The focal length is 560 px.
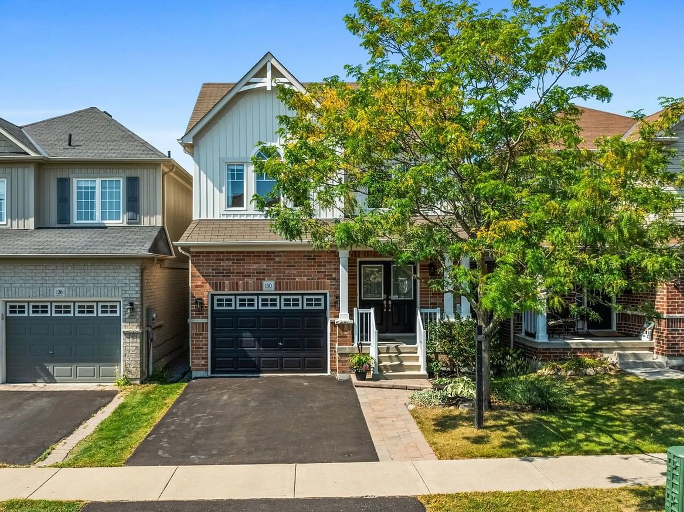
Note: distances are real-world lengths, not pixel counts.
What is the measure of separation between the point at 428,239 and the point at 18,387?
11318 millimetres

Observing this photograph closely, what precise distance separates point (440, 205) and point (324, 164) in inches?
99.1

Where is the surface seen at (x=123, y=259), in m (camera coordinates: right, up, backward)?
(-5.72, -0.09, -14.36)

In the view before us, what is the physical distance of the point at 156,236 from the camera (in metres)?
15.6

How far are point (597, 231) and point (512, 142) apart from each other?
3.15 metres

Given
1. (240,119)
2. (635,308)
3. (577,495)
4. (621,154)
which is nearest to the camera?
(577,495)

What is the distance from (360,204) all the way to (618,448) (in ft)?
26.0

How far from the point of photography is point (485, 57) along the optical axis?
32.6 ft

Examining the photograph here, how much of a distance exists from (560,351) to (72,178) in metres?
14.8

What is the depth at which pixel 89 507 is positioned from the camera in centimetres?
696

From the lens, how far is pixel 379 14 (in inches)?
431

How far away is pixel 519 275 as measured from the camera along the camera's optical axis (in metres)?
8.93

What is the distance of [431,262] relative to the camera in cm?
1571

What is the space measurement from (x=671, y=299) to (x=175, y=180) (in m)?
15.1

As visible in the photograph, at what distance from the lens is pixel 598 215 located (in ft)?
28.3

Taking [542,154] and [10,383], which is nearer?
[542,154]

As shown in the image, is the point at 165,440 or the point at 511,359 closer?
the point at 165,440

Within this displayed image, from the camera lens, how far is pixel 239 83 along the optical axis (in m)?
15.8

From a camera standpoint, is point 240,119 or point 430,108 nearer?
point 430,108

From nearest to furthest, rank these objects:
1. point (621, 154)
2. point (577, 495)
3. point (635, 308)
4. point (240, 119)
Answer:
point (577, 495)
point (621, 154)
point (635, 308)
point (240, 119)

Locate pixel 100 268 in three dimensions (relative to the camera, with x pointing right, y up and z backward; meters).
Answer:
(-6.45, -0.33, -14.61)

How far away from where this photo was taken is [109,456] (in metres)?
9.00

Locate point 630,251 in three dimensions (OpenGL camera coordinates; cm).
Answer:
(444, 6, -901)
